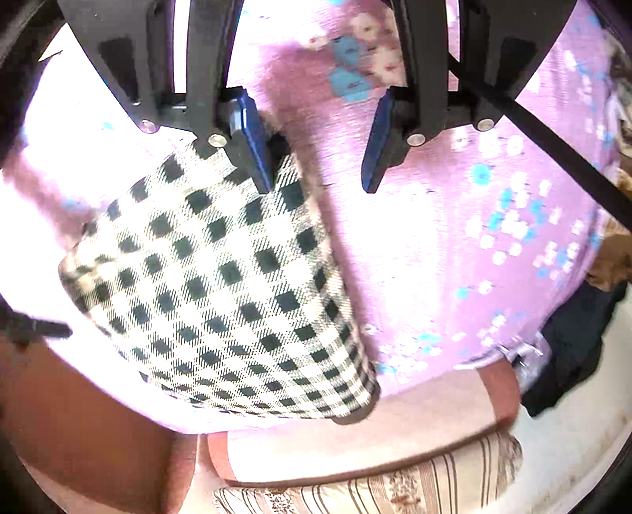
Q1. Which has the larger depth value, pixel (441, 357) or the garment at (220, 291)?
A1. pixel (441, 357)

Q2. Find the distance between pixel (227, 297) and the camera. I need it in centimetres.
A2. around 14.1 cm

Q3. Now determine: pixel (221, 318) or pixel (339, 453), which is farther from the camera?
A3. pixel (339, 453)

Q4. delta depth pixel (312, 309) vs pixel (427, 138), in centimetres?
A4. around 8.4 cm

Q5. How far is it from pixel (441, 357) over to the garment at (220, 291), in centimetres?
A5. around 38.7 cm

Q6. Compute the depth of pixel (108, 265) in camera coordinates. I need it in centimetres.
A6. around 12.5 cm

